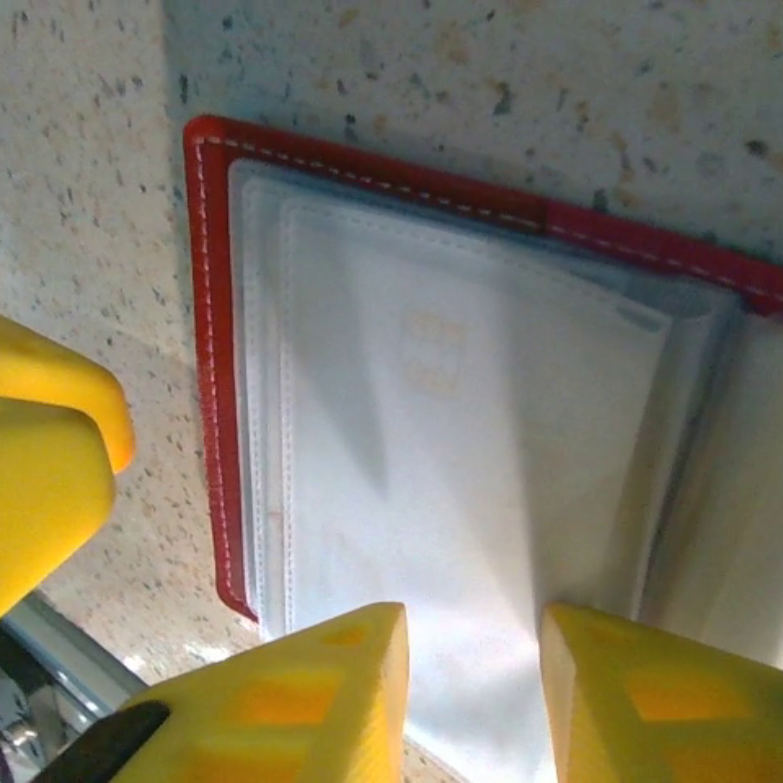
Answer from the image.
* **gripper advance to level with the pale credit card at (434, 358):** 1 cm.
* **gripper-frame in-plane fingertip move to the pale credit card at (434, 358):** Left by 1 cm; up by 4 cm.
